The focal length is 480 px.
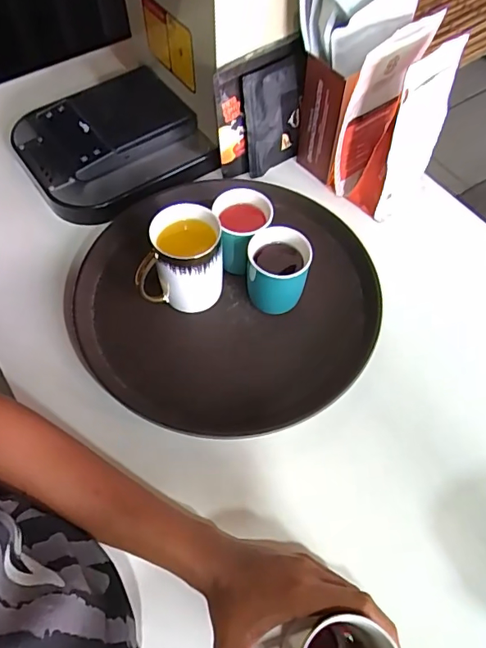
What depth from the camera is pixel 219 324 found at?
0.548 meters

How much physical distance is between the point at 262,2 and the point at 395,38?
381 mm

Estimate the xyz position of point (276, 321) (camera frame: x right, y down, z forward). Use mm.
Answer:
(38, -2, 552)

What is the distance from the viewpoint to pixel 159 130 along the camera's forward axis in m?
0.643

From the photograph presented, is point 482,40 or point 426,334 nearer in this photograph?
point 426,334

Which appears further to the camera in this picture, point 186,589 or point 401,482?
point 401,482

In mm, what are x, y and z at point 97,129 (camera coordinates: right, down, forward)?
(-190, -253, 643)

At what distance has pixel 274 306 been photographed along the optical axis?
551mm

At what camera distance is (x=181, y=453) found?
47.1 cm

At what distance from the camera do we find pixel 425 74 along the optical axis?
0.511m

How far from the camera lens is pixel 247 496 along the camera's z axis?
1.507 ft

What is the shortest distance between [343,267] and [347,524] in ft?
0.968

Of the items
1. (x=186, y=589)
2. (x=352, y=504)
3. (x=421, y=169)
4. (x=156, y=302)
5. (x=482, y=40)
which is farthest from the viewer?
(x=482, y=40)

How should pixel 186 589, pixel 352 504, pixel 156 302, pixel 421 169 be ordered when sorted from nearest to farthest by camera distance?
pixel 186 589, pixel 352 504, pixel 156 302, pixel 421 169

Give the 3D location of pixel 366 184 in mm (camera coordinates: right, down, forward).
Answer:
(158, -178, 630)

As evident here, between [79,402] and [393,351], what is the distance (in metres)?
0.340

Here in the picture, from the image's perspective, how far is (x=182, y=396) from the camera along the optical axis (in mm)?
502

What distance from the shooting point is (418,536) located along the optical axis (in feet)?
1.472

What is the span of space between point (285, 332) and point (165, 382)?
14.4cm

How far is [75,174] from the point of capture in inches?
24.01

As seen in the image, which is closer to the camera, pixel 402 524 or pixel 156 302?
pixel 402 524

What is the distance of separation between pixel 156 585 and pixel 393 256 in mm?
458

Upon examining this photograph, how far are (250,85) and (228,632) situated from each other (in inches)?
21.85
